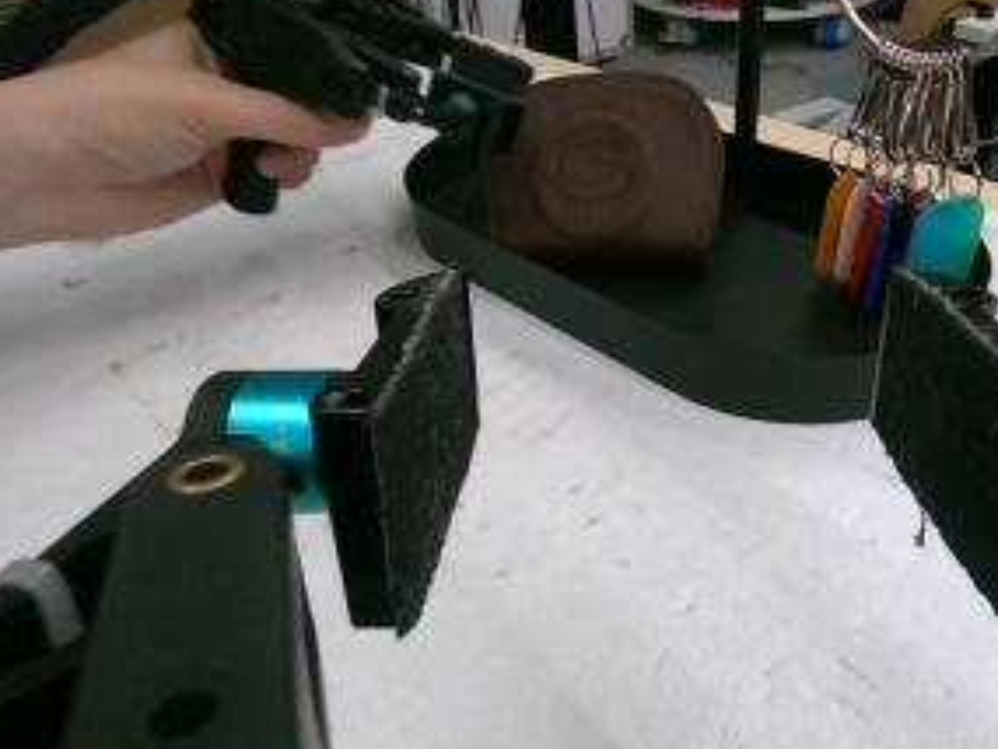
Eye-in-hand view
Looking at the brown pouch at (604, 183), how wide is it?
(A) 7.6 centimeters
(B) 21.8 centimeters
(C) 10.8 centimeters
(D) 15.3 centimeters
C
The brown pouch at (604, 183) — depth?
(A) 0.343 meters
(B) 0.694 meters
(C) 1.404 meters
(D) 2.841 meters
A
